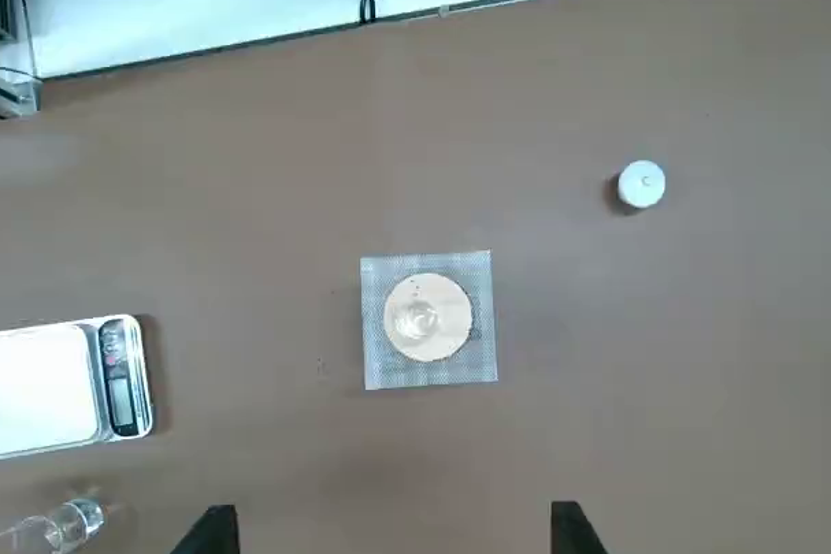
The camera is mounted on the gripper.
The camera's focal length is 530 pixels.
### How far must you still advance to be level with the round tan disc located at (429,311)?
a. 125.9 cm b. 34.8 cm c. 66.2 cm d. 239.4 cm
b. 34.8 cm

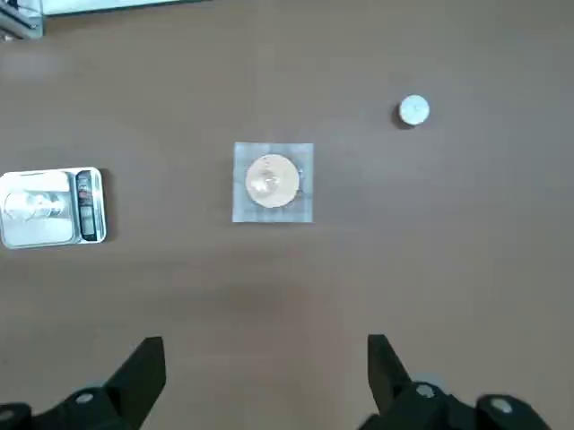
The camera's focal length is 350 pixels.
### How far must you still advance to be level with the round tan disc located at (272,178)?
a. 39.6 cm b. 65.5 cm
a. 39.6 cm

